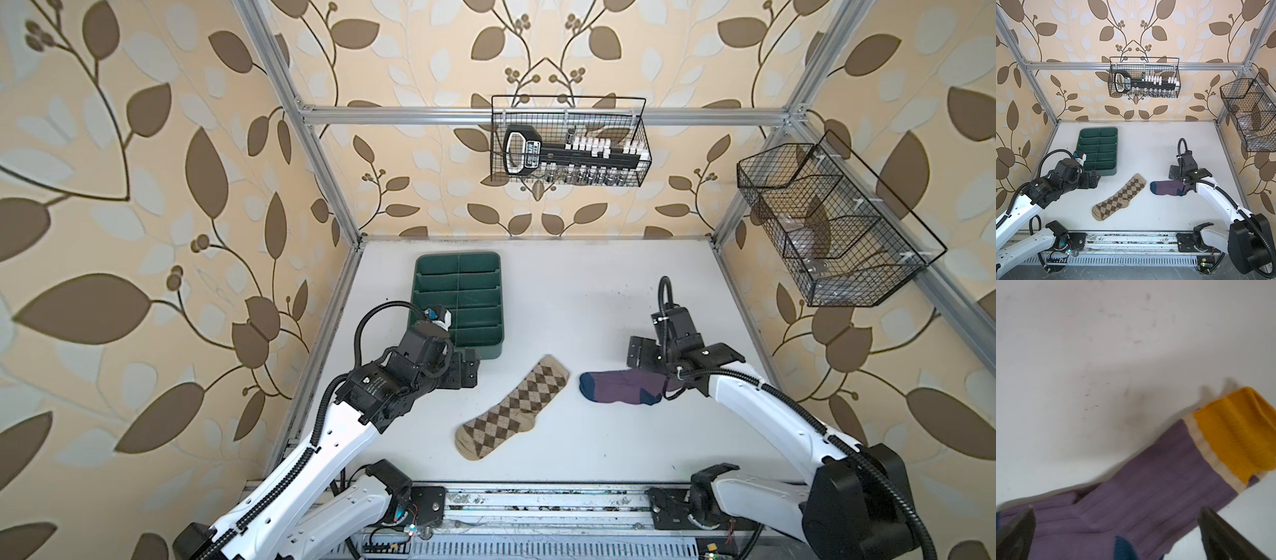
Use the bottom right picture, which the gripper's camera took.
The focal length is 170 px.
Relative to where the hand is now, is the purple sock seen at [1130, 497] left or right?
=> Right.
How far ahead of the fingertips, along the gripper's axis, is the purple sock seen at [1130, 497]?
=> Approximately 0.061 meters.
